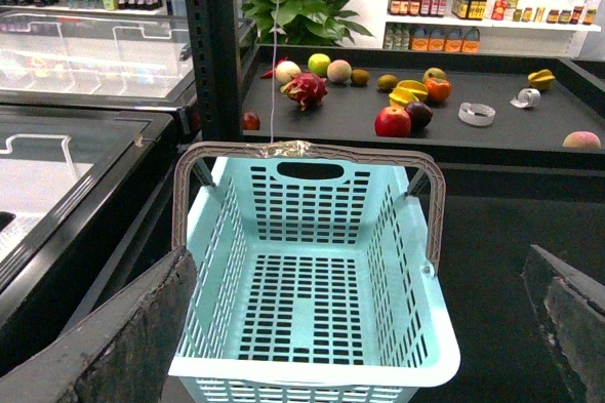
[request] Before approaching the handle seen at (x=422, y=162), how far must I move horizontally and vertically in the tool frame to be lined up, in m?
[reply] 0.105 meters to the right, 0.132 meters down
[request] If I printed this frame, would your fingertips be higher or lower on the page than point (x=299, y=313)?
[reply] higher
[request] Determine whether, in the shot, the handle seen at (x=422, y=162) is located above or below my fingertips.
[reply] above
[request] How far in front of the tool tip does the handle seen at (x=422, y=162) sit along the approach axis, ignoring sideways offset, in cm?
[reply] 30.4 centimeters
